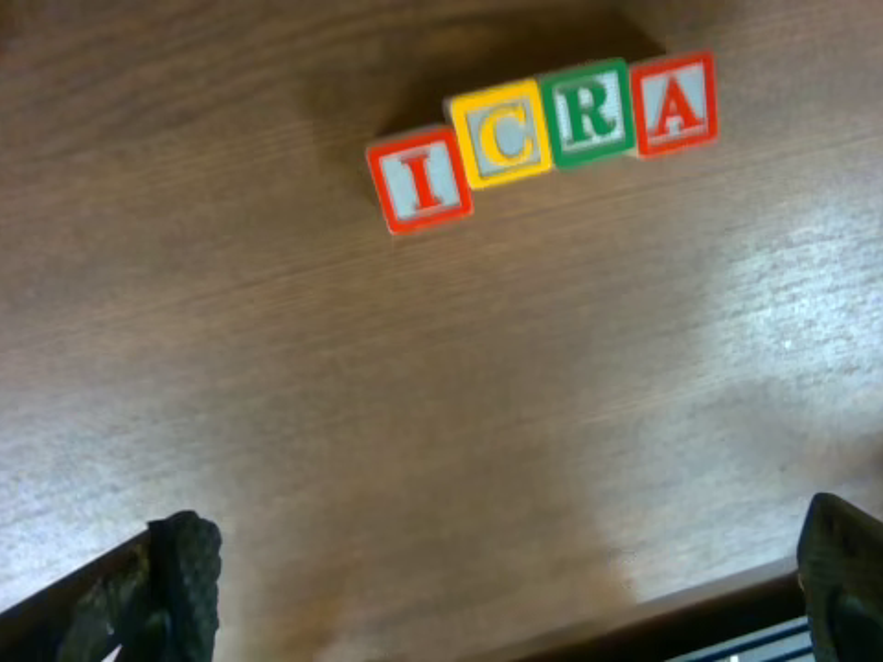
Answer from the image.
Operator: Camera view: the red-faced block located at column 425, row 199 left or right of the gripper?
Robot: left
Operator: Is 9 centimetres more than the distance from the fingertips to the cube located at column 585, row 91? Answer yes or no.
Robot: no
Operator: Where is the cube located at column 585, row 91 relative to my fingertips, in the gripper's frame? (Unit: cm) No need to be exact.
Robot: Move the gripper 3 centimetres to the right, 6 centimetres up and 14 centimetres forward.
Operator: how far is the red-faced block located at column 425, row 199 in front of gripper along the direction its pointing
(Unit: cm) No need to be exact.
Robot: 13 centimetres along the approach axis.
